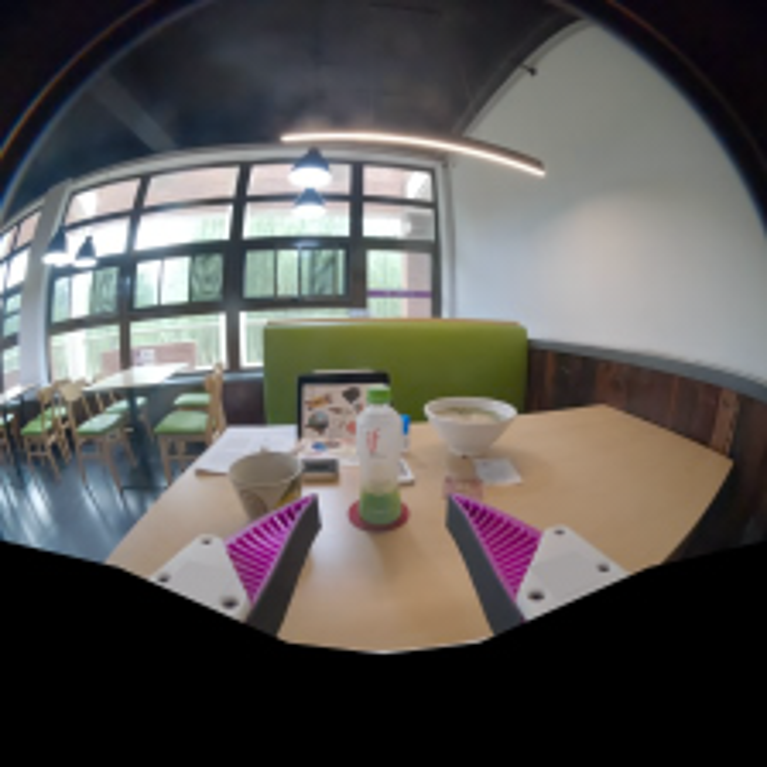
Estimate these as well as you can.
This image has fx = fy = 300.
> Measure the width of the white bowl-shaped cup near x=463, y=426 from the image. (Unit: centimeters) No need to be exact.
14 cm
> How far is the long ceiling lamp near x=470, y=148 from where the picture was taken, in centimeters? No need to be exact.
95 cm
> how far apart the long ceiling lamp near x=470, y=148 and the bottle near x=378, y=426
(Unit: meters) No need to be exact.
1.28 m
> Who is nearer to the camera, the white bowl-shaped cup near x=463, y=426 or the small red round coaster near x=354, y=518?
the small red round coaster
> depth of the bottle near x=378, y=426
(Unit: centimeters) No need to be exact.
36 cm
